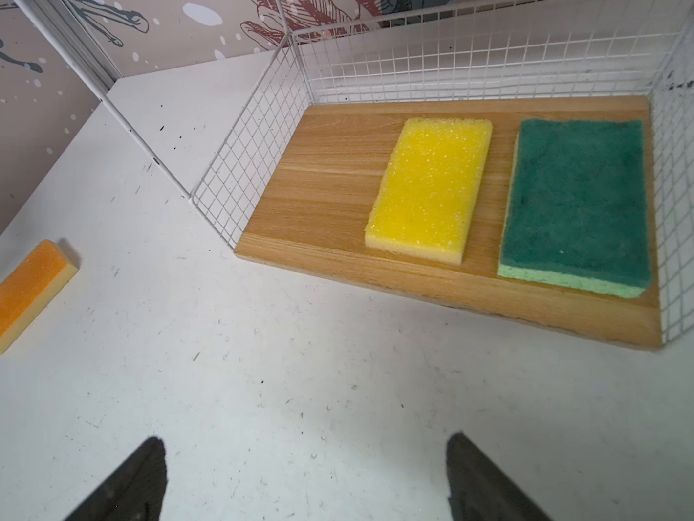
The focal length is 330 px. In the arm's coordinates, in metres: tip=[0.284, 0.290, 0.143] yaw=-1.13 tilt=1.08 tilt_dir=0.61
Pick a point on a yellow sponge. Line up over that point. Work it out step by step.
Yellow sponge: at (422, 209)
Going straight down, the gripper lands at: (370, 472)
Error right in the picture ≈ 0.061 m
Error up in the picture ≈ 0.149 m
Picture right, in the arm's axes = (cos(yaw), sin(yaw)) = (cos(-1.13), sin(-1.13)) = (0.427, -0.904)
Picture up, in the arm's axes = (-sin(yaw), cos(yaw)) = (0.904, 0.427)
Move = error right · picture right + error up · picture up = 0.061 · (0.427, -0.904) + 0.149 · (0.904, 0.427) = (0.161, 0.008) m
Goal = tip + move = (0.284, 0.290) + (0.161, 0.008) = (0.445, 0.298) m
Distance to move = √(0.161² + 0.008²) = 0.161 m
Lined up before the move (within 0.02 m)? 0.161 ≥ 0.02, so no
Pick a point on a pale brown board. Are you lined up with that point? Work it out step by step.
Pale brown board: at (305, 227)
Going straight down, the gripper lands at: (370, 472)
Error right in the picture ≈ -0.033 m
Error up in the picture ≈ 0.173 m
Picture right, in the arm's axes = (cos(yaw), sin(yaw)) = (cos(-1.13), sin(-1.13)) = (0.427, -0.904)
Picture up, in the arm's axes = (-sin(yaw), cos(yaw)) = (0.904, 0.427)
Move = error right · picture right + error up · picture up = -0.033 · (0.427, -0.904) + 0.173 · (0.904, 0.427) = (0.142, 0.104) m
Goal = tip + move = (0.284, 0.290) + (0.142, 0.104) = (0.426, 0.394) m
Distance to move = √(0.142² + 0.104²) = 0.176 m
Lined up (within 0.02 m)? 0.176 ≥ 0.02, so no
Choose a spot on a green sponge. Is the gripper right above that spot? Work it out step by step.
Green sponge: at (576, 241)
Going straight down, the gripper lands at: (370, 472)
Error right in the picture ≈ 0.137 m
Error up in the picture ≈ 0.103 m
Picture right, in the arm's axes = (cos(yaw), sin(yaw)) = (cos(-1.13), sin(-1.13)) = (0.427, -0.904)
Picture up, in the arm's axes = (-sin(yaw), cos(yaw)) = (0.904, 0.427)
Move = error right · picture right + error up · picture up = 0.137 · (0.427, -0.904) + 0.103 · (0.904, 0.427) = (0.152, -0.080) m
Goal = tip + move = (0.284, 0.290) + (0.152, -0.080) = (0.436, 0.210) m
Distance to move = √(0.152² + (-0.080)²) = 0.172 m
Lined up (within 0.02 m)? 0.172 ≥ 0.02, so no
